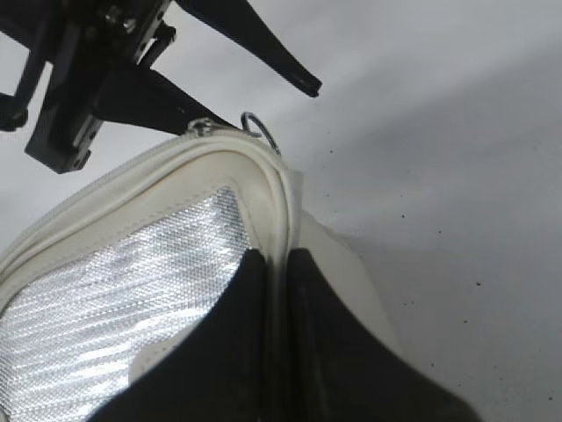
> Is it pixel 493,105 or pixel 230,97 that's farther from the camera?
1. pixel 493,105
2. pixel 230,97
2
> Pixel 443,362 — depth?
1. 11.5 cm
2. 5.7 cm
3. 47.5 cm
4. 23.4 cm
4
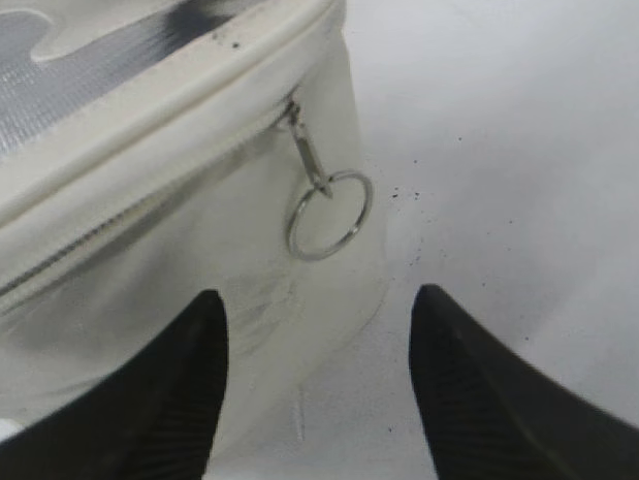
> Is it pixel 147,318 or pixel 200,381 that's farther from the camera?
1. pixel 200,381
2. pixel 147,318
2
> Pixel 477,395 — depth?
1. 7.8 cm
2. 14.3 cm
1
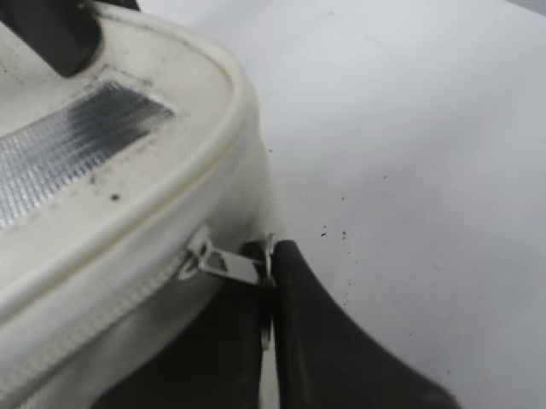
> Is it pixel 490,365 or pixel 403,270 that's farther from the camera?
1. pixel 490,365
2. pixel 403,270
2
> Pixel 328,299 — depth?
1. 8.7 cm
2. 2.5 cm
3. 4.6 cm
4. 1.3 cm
1
